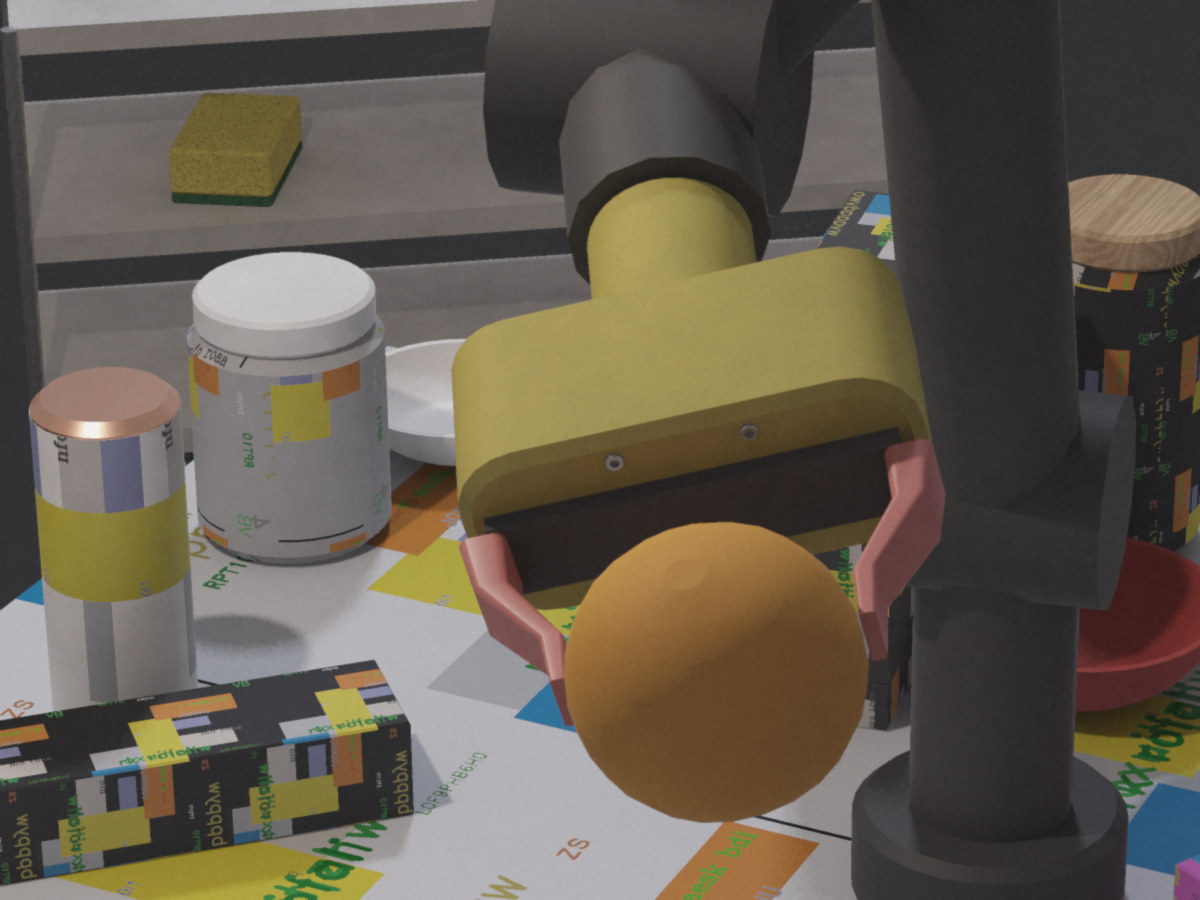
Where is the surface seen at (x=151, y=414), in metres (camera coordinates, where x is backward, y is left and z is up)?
(-1.508, 0.156, 0.012)

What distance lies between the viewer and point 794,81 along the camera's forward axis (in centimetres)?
121.2

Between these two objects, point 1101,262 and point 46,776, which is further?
point 1101,262

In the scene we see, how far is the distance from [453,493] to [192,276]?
209.8cm

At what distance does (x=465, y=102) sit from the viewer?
2.726 m

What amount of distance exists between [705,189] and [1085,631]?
528mm

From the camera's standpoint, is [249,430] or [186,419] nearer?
[249,430]

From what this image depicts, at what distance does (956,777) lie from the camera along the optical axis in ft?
4.684

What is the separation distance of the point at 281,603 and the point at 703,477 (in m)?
0.615

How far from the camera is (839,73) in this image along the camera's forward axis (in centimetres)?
276.2

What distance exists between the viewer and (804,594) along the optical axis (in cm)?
100.6

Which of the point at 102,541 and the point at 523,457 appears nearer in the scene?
the point at 523,457

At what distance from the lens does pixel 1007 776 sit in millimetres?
1423

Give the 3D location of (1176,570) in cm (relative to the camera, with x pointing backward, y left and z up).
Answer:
(-161.8, -21.5, -4.5)

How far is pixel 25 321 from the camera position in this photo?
8.405 feet

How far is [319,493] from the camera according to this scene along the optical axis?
1.675m

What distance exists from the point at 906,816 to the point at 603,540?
399 mm
